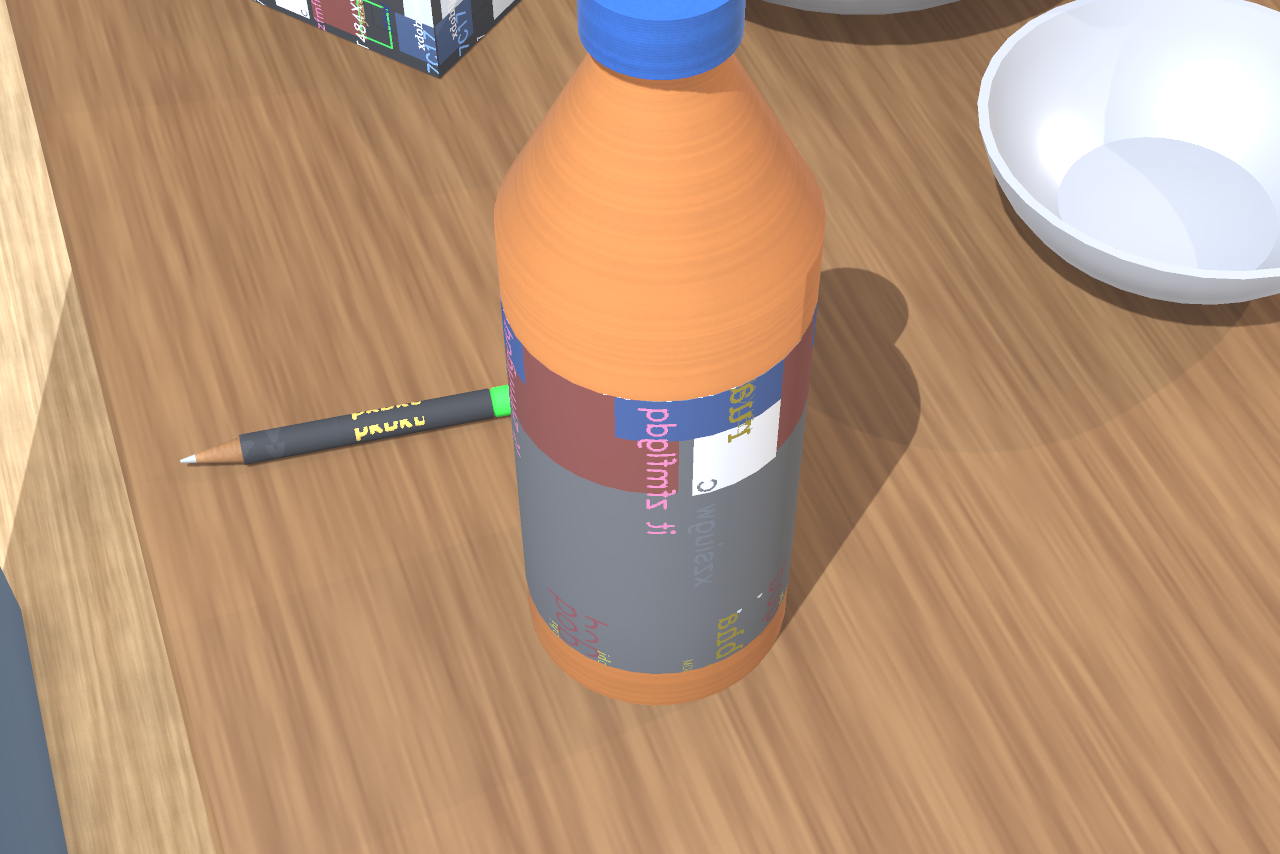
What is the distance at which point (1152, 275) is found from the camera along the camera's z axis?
1.622 feet

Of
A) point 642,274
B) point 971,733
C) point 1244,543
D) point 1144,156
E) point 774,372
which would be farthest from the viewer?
point 1144,156

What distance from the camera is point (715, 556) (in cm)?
40.6

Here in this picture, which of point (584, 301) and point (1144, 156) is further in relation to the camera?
point (1144, 156)

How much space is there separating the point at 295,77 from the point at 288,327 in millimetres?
111

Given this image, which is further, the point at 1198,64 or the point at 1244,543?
the point at 1198,64

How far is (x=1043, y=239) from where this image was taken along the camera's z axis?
0.518 metres

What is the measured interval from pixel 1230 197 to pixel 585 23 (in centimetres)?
30.3

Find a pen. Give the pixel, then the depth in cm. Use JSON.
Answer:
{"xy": [359, 427], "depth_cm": 49.8}

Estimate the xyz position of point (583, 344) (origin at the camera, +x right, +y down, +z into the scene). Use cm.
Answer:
(-1.1, -1.6, 35.3)

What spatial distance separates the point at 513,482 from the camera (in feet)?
1.625

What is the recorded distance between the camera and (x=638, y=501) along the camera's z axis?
387 millimetres

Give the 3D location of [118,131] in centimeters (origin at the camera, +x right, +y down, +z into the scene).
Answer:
(-16.6, -9.4, 58.4)

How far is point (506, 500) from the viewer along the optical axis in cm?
49.2

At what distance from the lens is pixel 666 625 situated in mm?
424

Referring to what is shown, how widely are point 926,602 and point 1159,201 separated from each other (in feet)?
0.543

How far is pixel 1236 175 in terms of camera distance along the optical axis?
564mm

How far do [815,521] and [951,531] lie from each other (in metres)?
0.036

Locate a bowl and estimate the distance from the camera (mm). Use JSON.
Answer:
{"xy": [1145, 143], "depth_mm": 573}
